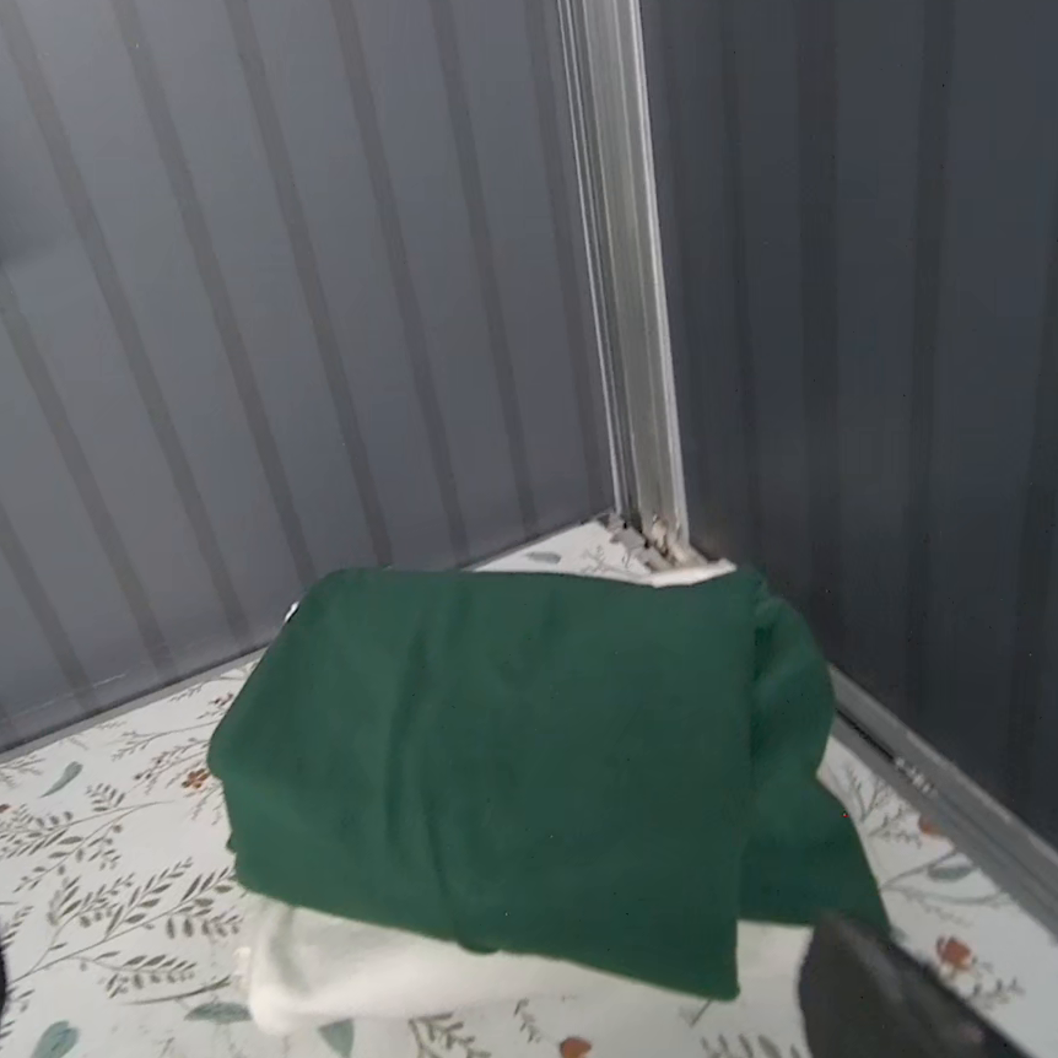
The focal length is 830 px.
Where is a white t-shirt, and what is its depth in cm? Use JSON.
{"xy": [373, 976], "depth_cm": 32.3}
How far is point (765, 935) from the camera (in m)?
0.297
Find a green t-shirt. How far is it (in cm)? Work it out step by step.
Position in the image: (492, 772)
Opposite edges: (221, 781), (820, 785)
Apparent span = sqrt((820 - 221)^2 + (785 - 781)^2) = 599 px
Actual span ≈ 24.0 cm
Depth = focal length * actual span / apparent span = 830 * 24.0 / 599 = 33.3 cm
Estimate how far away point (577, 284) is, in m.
0.561
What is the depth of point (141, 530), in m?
0.541
